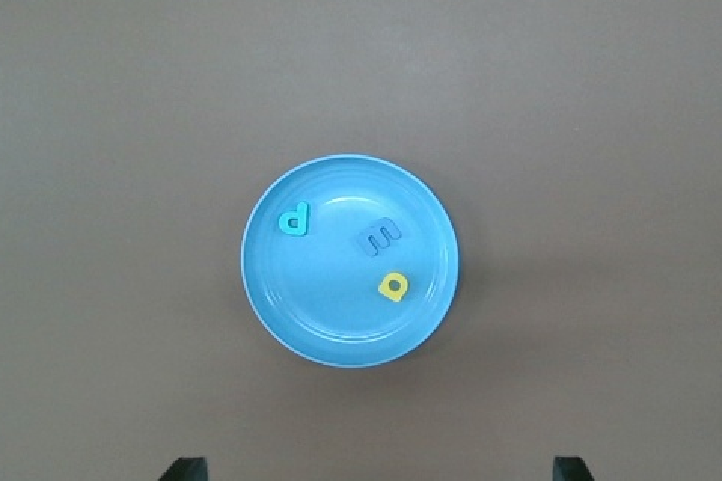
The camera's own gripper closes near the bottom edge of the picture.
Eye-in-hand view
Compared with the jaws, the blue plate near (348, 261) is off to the left.
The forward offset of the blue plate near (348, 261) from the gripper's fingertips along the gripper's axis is 0.389m.
